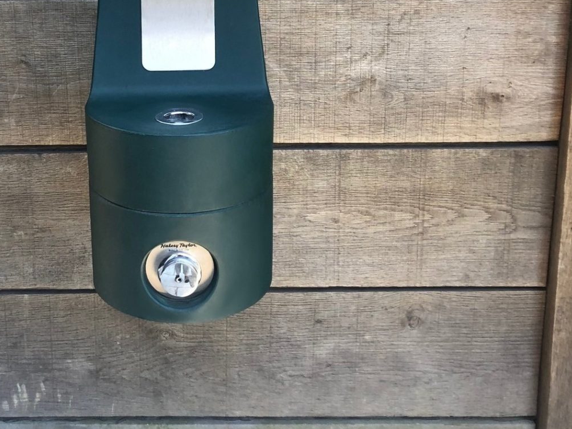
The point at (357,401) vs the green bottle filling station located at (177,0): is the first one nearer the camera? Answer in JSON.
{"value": false}
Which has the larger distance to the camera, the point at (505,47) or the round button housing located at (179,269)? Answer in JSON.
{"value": "point at (505,47)"}
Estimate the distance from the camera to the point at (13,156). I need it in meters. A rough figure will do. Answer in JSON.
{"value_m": 2.4}
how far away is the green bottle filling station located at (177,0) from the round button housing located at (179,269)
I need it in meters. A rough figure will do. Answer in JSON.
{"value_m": 0.4}
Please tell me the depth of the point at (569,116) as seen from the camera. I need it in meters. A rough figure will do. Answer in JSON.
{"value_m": 2.3}
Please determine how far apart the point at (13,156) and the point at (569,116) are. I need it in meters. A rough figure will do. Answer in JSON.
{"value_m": 1.0}
